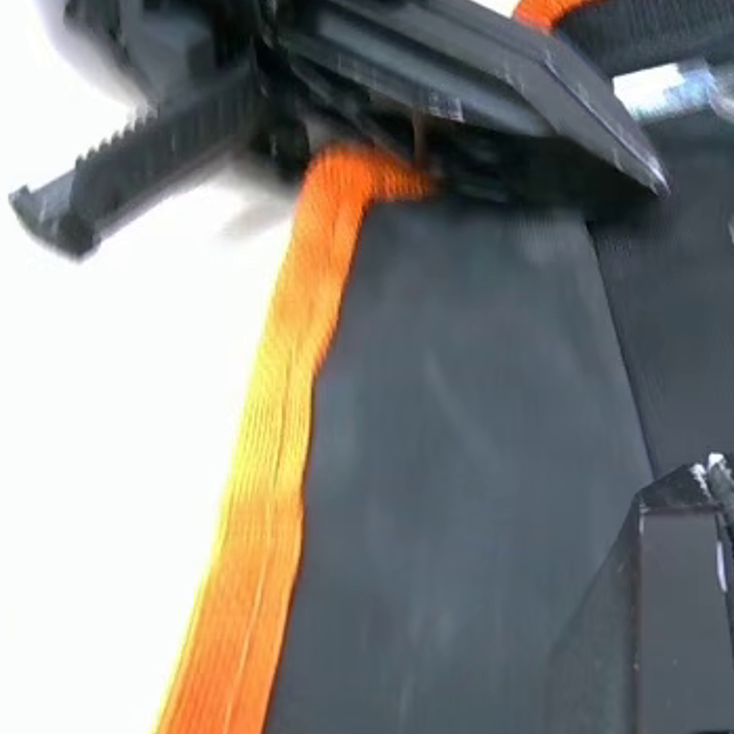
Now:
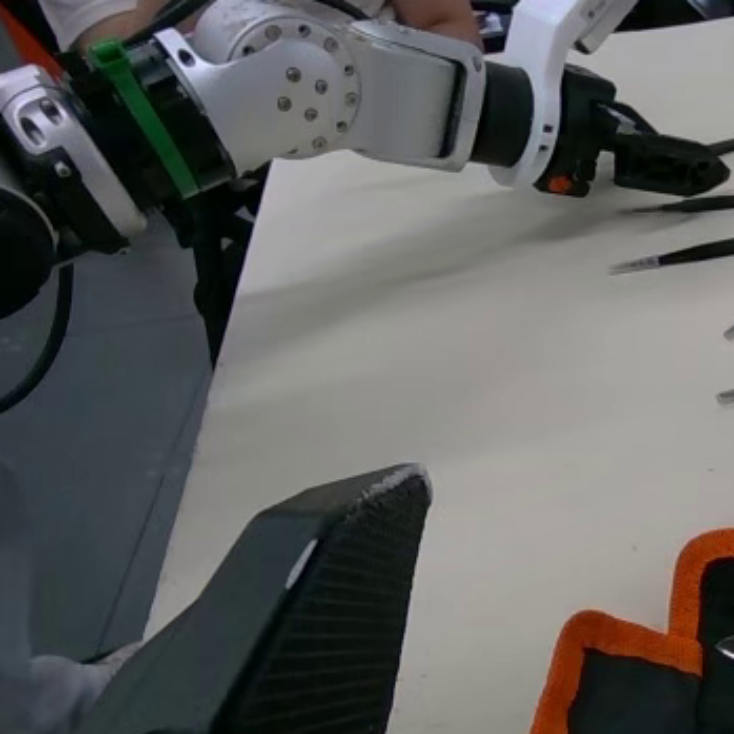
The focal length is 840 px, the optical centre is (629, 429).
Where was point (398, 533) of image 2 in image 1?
on the gripper
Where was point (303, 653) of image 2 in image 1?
on the gripper
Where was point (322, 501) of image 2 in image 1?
on the gripper
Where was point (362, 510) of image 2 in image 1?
on the gripper
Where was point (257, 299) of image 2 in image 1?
out of view
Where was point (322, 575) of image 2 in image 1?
on the gripper
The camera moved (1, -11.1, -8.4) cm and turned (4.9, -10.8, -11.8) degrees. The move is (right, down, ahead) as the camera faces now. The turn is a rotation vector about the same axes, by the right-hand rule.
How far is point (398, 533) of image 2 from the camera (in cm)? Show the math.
In image 1: it moves with the camera, so can't triangulate
Depth by eye ≈ 9.2 cm
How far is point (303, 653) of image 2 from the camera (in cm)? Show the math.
In image 1: it moves with the camera, so can't triangulate
Depth by eye ≈ 6.6 cm
